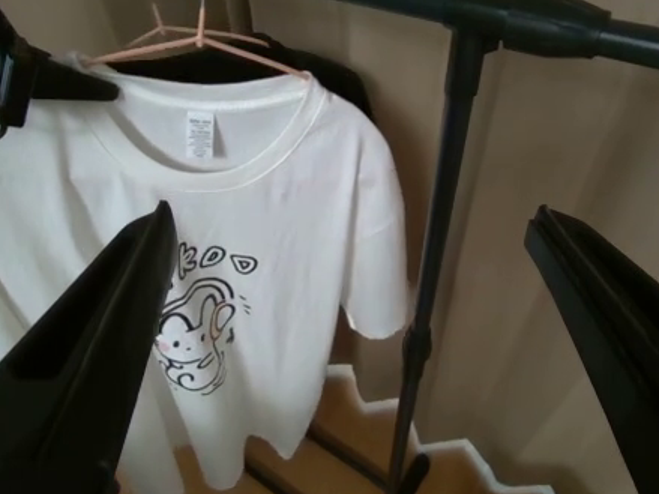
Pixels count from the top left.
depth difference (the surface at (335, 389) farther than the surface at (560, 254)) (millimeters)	1232
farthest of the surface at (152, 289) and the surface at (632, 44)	surface at (632, 44)
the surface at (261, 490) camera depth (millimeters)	1192
